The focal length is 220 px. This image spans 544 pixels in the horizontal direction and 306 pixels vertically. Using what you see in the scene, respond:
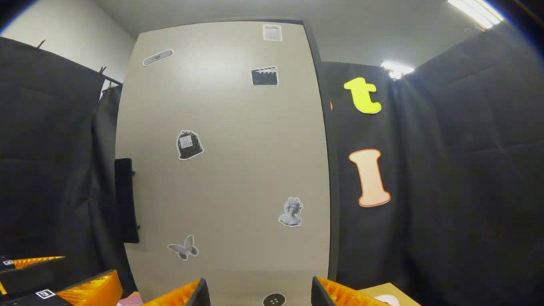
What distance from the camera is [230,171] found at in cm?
30.9

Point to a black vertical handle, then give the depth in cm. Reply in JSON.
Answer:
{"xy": [125, 200], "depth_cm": 26.5}

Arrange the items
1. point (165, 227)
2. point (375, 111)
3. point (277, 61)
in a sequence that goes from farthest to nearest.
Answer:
point (375, 111), point (277, 61), point (165, 227)

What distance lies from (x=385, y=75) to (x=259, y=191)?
137.6cm

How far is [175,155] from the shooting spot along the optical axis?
0.977ft

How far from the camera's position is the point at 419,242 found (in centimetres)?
75.3

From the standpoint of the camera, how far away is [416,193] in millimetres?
855

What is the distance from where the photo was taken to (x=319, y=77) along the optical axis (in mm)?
372

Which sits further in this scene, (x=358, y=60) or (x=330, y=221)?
(x=358, y=60)

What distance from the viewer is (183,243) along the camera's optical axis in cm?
27.5

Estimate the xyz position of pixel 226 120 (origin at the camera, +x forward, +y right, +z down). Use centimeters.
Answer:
(32.1, -6.9, -5.9)

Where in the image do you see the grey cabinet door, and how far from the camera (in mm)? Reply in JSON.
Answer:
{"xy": [243, 161], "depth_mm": 315}

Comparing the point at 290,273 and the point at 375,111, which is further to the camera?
the point at 375,111

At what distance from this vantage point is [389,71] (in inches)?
48.60

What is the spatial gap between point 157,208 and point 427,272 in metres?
1.105

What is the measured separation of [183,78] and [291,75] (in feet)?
0.611

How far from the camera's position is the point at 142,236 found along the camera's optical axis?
264 millimetres

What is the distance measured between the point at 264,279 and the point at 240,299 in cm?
6.0

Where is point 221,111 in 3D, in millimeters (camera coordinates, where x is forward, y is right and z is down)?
(322, -77, -76)
